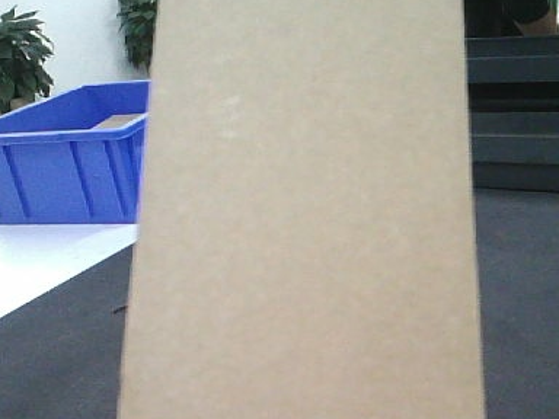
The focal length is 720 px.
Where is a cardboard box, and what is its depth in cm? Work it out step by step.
Pixel: (299, 357)
Edges: (124, 340), (481, 340)
Size in pixels = 481 - 124 = 357 px
True size ~ 4.4 cm
Depth = focal length * true size / size in pixels = 720 * 4.4 / 357 = 8.9 cm
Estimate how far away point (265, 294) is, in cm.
8.8
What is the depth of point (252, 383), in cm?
8.6
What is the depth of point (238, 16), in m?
0.10
